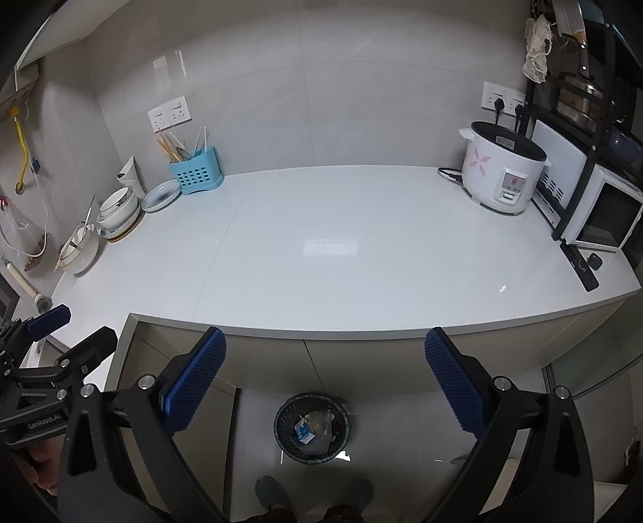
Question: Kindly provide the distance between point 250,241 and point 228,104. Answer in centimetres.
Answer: 44.2 cm

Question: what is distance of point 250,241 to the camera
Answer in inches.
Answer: 21.7 in

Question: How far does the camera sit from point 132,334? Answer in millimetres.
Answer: 438 mm

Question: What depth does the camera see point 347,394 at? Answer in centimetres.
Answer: 90.3 cm

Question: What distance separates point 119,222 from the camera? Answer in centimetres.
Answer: 60.8 cm

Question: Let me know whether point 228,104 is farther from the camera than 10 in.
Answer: yes

